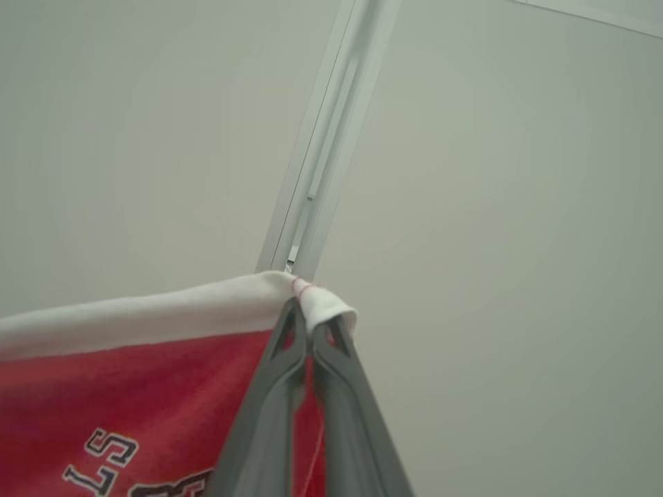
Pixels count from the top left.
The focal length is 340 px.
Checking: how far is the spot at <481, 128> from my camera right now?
442 millimeters
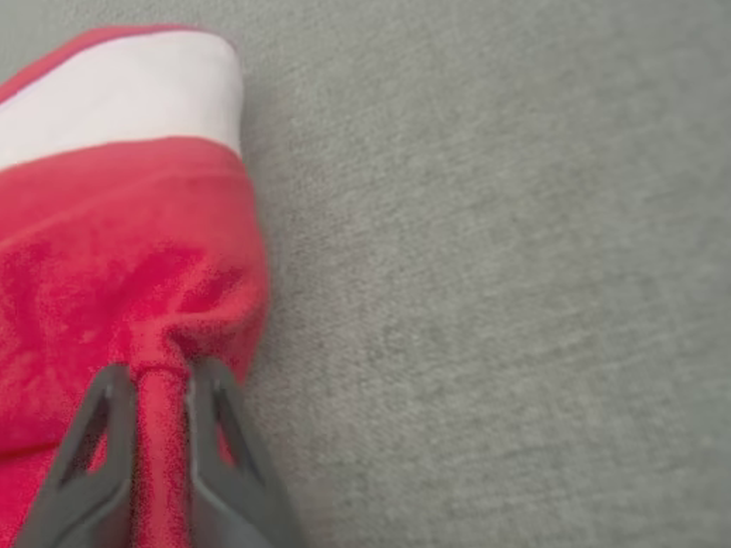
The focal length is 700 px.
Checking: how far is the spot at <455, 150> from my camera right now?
125 millimeters
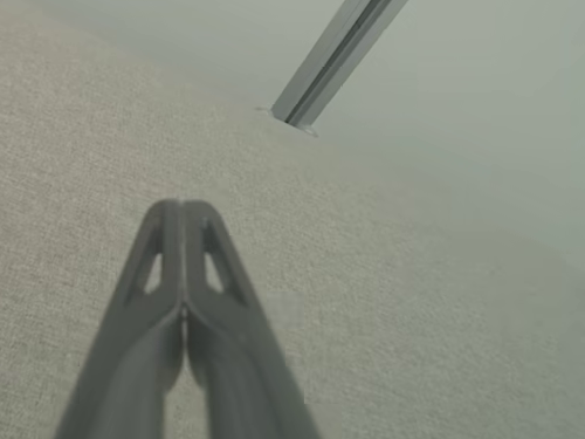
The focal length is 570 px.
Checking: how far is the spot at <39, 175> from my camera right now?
245 millimeters
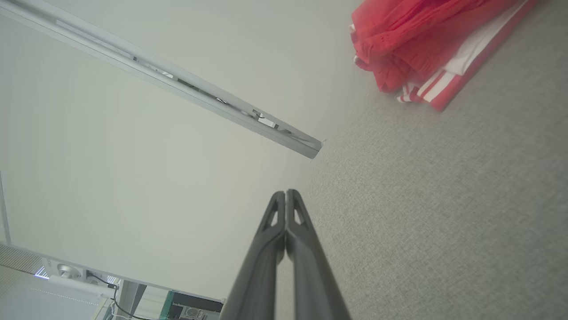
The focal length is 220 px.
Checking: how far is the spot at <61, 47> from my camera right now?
549 millimeters
